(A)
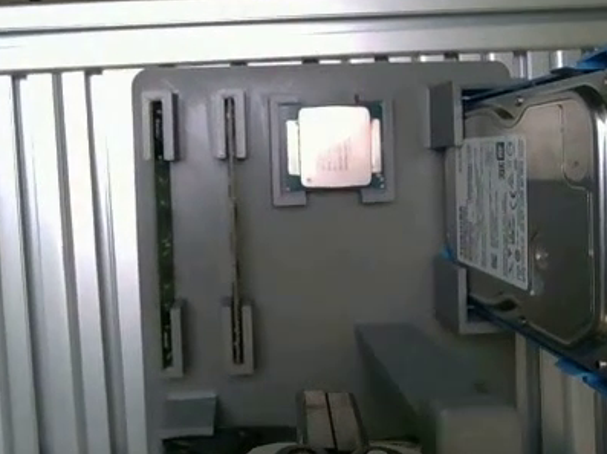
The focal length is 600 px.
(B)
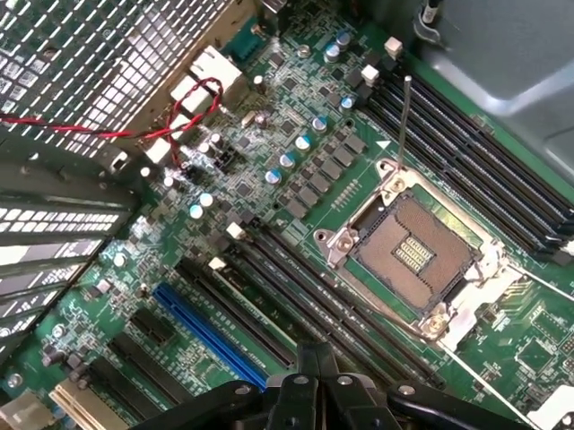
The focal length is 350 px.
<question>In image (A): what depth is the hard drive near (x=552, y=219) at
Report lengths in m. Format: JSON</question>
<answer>{"value_m": 0.221}</answer>
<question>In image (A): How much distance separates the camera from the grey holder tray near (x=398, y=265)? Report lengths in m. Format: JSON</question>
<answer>{"value_m": 0.338}</answer>
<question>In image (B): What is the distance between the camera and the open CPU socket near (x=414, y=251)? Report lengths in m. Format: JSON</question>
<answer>{"value_m": 0.209}</answer>
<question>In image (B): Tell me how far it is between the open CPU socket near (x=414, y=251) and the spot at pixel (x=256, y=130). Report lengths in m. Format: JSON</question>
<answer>{"value_m": 0.120}</answer>
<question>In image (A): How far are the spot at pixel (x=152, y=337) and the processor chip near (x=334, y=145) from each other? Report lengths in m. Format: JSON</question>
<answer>{"value_m": 0.142}</answer>
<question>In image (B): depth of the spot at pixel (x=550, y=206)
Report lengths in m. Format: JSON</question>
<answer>{"value_m": 0.204}</answer>
